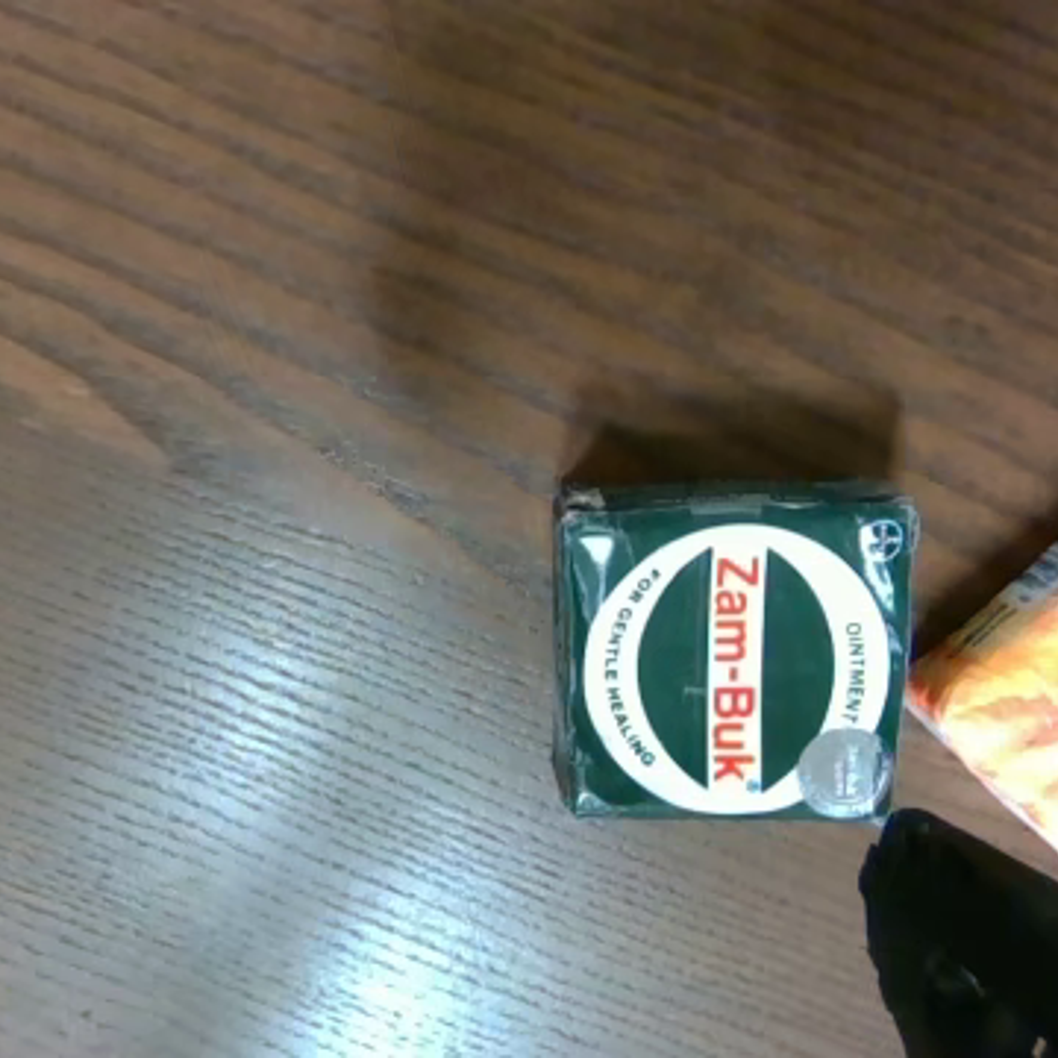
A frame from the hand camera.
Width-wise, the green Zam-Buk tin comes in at 6.2 cm.
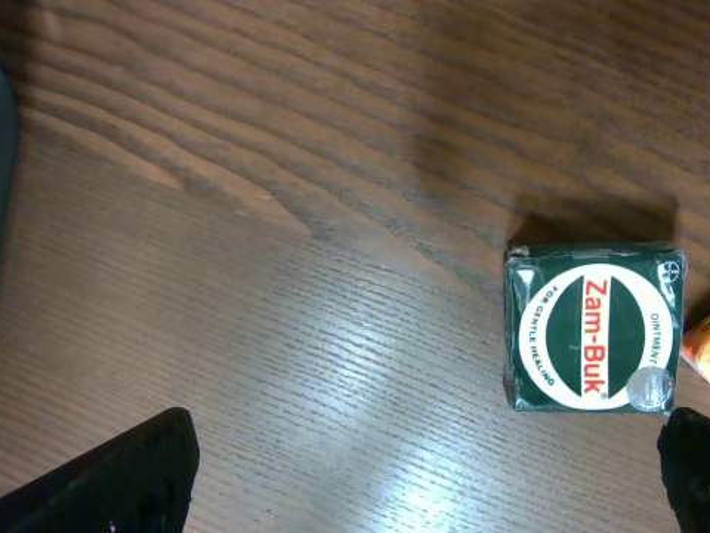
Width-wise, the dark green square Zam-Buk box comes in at 6.2 cm.
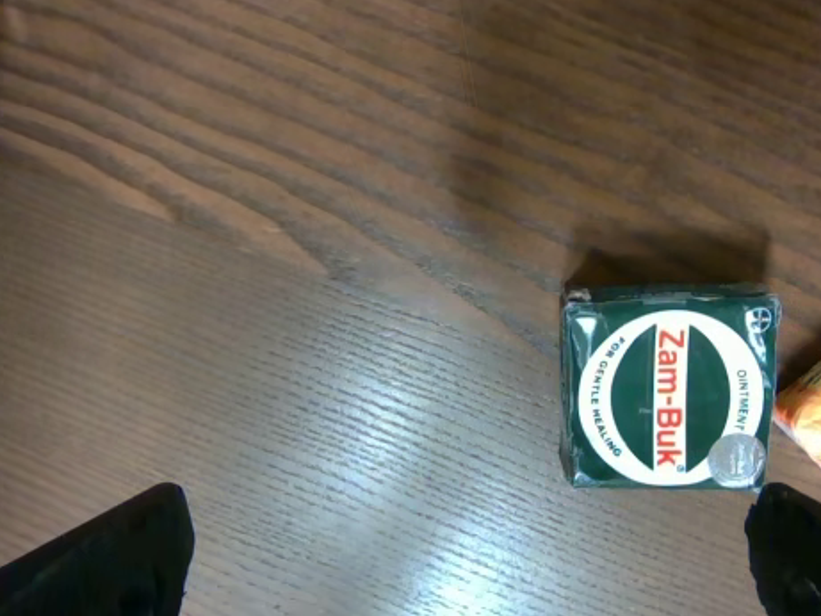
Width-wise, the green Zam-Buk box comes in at 6.2 cm.
